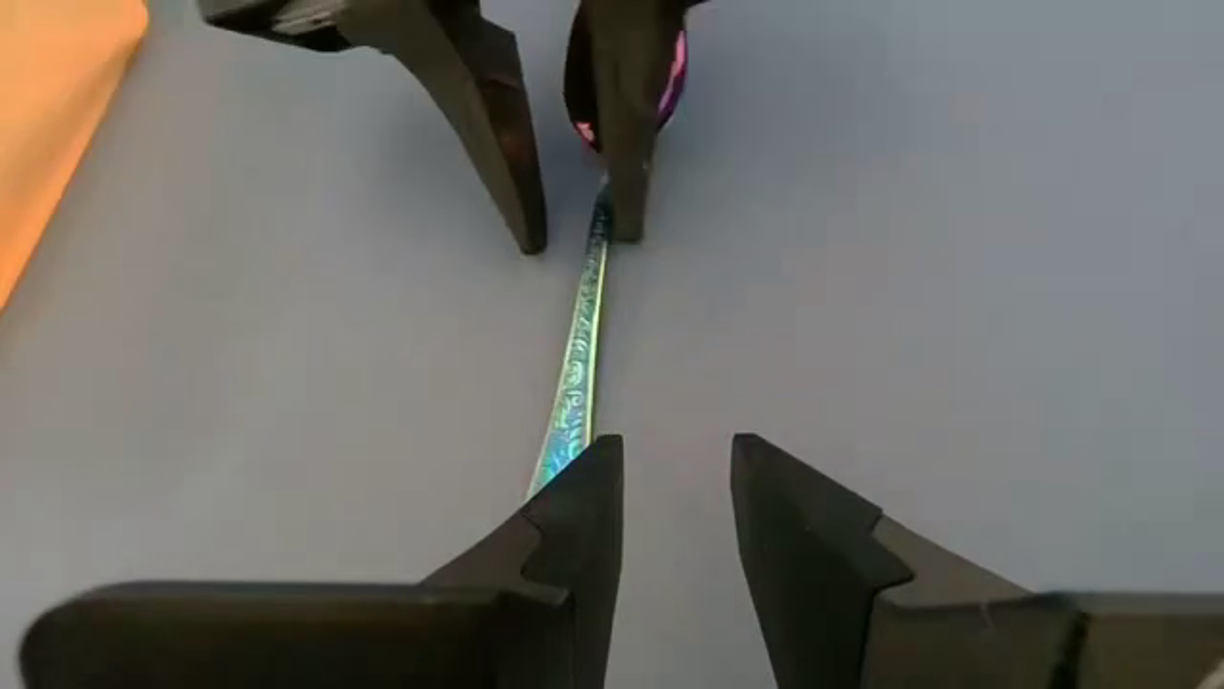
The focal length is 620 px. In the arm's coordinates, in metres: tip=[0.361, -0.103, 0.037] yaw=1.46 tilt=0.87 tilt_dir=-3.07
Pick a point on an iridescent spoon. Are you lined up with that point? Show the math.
Iridescent spoon: at (570, 422)
Going straight down, the gripper lands at: (703, 523)
Error right in the image: about -0.033 m
Error up in the image: about 0.028 m
Image right, in the arm's axes = (cos(yaw), sin(yaw)) = (cos(1.46), sin(1.46)) = (0.111, 0.994)
Image up, in the arm's axes = (-sin(yaw), cos(yaw)) = (-0.994, 0.111)
Move = error right * image right + error up * image up = -0.033 * (0.111, 0.994) + 0.028 * (-0.994, 0.111) = (-0.031, -0.030) m
Target = tip + move = (0.361, -0.103) + (-0.031, -0.030) = (0.330, -0.133) m
Distance to move = sqrt((-0.031)^2 + (-0.030)^2) = 0.043 m
Lined up (within 0.02 m)? 0.043 >= 0.02, so no
